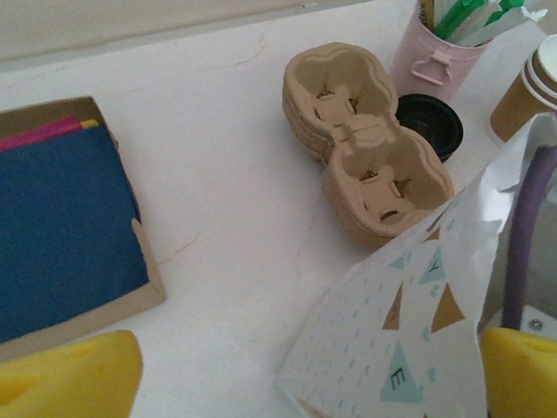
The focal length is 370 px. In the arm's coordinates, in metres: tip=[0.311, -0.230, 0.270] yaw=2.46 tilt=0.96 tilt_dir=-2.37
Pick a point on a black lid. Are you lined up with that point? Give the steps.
Black lid: at (423, 113)
Going straight down, the gripper lands at: (261, 394)
Error right in the image ≈ 0.179 m
Error up in the image ≈ 0.300 m
Image right, in the arm's axes = (cos(yaw), sin(yaw)) = (cos(2.46), sin(2.46)) = (-0.777, 0.630)
Image up, in the arm's axes = (-sin(yaw), cos(yaw)) = (-0.630, -0.777)
Move = error right × image right + error up × image up = 0.179 × (-0.777, 0.630) + 0.300 × (-0.630, -0.777) = (-0.328, -0.120) m
Goal = tip + move = (0.311, -0.230) + (-0.328, -0.120) = (-0.017, -0.350) m
Distance to move = √((-0.328)² + (-0.120)²) = 0.349 m
Lined up (within 0.02 m)? 0.349 ≥ 0.02, so no
